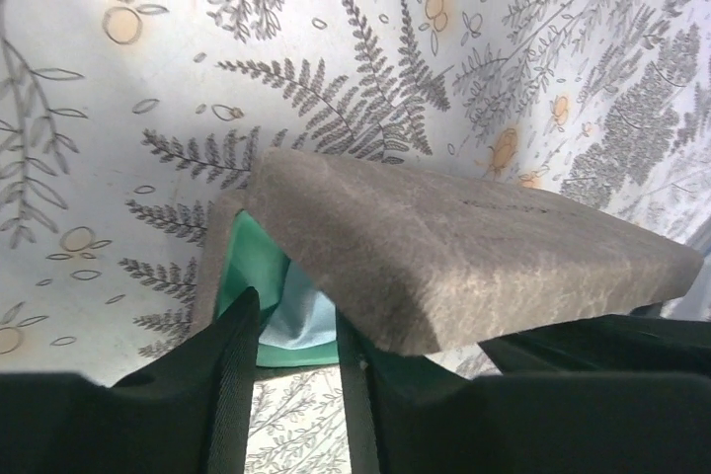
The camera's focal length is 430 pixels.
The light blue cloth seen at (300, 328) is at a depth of 15 cm.
